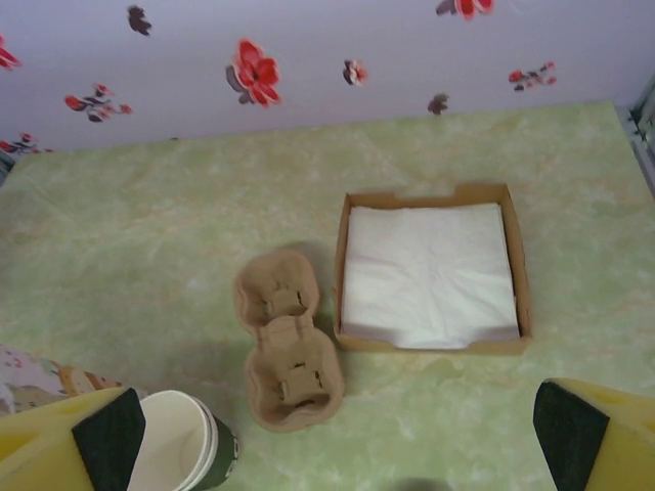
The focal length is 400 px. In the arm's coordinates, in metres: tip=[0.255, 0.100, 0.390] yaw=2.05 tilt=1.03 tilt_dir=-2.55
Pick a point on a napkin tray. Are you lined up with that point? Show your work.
Napkin tray: pixel (524, 297)
Going straight down, the gripper lands at: (411, 482)
Offset right in the picture ≈ 0.147 m
Offset up in the picture ≈ 0.169 m
Picture right, in the arm's axes = (cos(yaw), sin(yaw)) = (cos(2.05), sin(2.05)) = (-0.461, 0.887)
Picture up, in the arm's axes = (-sin(yaw), cos(yaw)) = (-0.887, -0.461)
Move = offset right * picture right + offset up * picture up = 0.147 * (-0.461, 0.887) + 0.169 * (-0.887, -0.461) = (-0.218, 0.052) m
New position = tip + move = (0.255, 0.100) + (-0.218, 0.052) = (0.037, 0.152) m
Length of the move = sqrt((-0.218)^2 + 0.052^2) = 0.224 m
Lined up (within 0.02 m)? 0.224 >= 0.02, so no
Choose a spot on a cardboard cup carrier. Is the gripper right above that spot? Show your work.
Cardboard cup carrier: pixel (288, 343)
Going straight down, the gripper lands at: (411, 482)
Offset right in the picture ≈ -0.117 m
Offset up in the picture ≈ 0.139 m
Picture right, in the arm's axes = (cos(yaw), sin(yaw)) = (cos(2.05), sin(2.05)) = (-0.461, 0.887)
Picture up, in the arm's axes = (-sin(yaw), cos(yaw)) = (-0.887, -0.461)
Move = offset right * picture right + offset up * picture up = -0.117 * (-0.461, 0.887) + 0.139 * (-0.887, -0.461) = (-0.069, -0.168) m
New position = tip + move = (0.255, 0.100) + (-0.069, -0.168) = (0.186, -0.068) m
Length of the move = sqrt((-0.069)^2 + (-0.168)^2) = 0.182 m
Lined up (within 0.02 m)? 0.182 >= 0.02, so no
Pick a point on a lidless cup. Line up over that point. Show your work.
Lidless cup: pixel (179, 450)
Going straight down, the gripper lands at: (411, 482)
Offset right in the picture ≈ -0.243 m
Offset up in the picture ≈ 0.035 m
Picture right, in the arm's axes = (cos(yaw), sin(yaw)) = (cos(2.05), sin(2.05)) = (-0.461, 0.887)
Picture up, in the arm's axes = (-sin(yaw), cos(yaw)) = (-0.887, -0.461)
Move = offset right * picture right + offset up * picture up = -0.243 * (-0.461, 0.887) + 0.035 * (-0.887, -0.461) = (0.081, -0.232) m
New position = tip + move = (0.255, 0.100) + (0.081, -0.232) = (0.336, -0.132) m
Length of the move = sqrt(0.081^2 + (-0.232)^2) = 0.246 m
Lined up before moving (within 0.02 m)? 0.246 >= 0.02, so no
